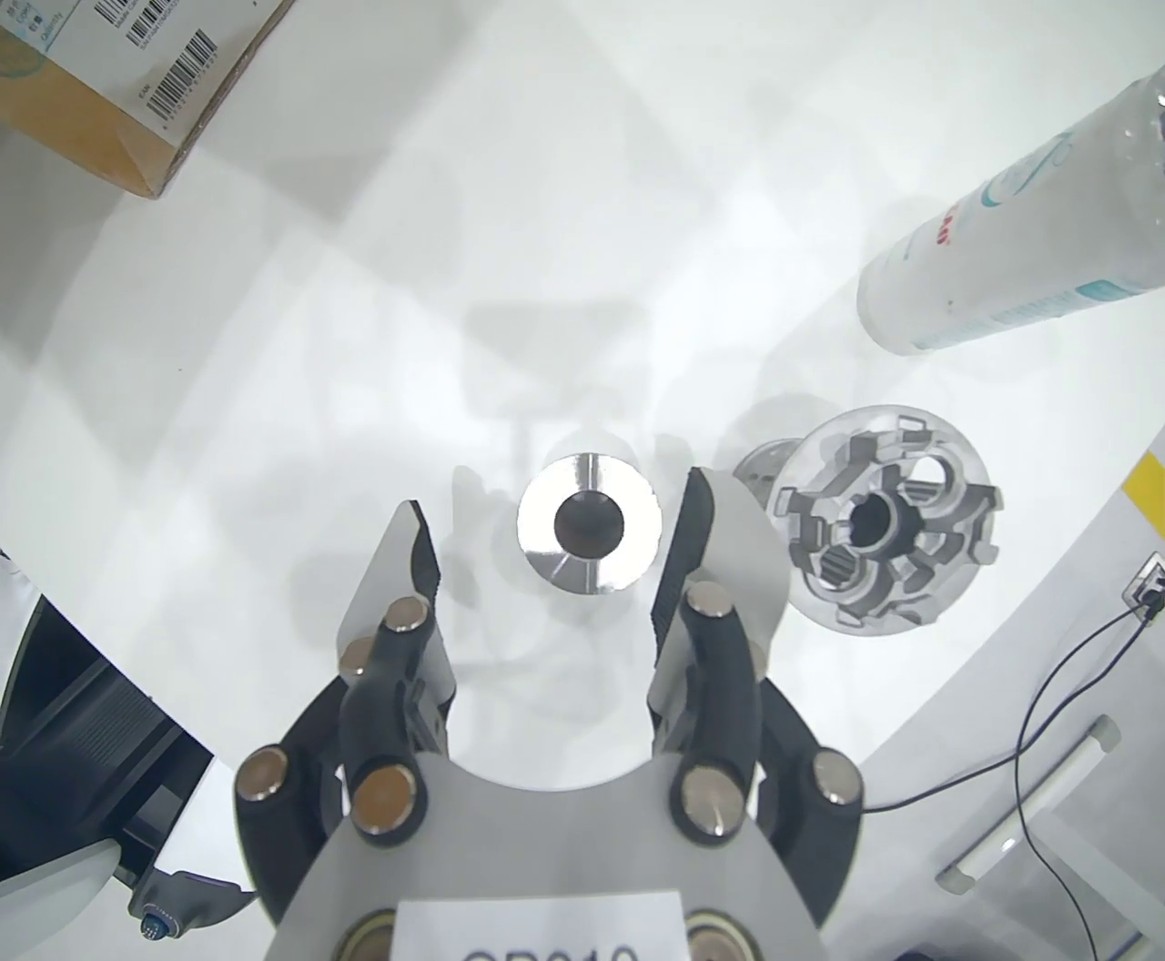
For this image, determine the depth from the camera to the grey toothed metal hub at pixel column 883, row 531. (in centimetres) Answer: The grey toothed metal hub at pixel column 883, row 531 appears at a camera distance of 11.4 cm.
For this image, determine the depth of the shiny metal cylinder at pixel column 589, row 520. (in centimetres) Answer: The shiny metal cylinder at pixel column 589, row 520 appears at a camera distance of 12.1 cm.
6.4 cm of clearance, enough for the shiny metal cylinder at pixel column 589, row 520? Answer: Yes
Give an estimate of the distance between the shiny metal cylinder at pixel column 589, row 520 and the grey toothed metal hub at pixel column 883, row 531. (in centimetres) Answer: The segment joining the shiny metal cylinder at pixel column 589, row 520 and the grey toothed metal hub at pixel column 883, row 531 has a length of 7.8 cm.
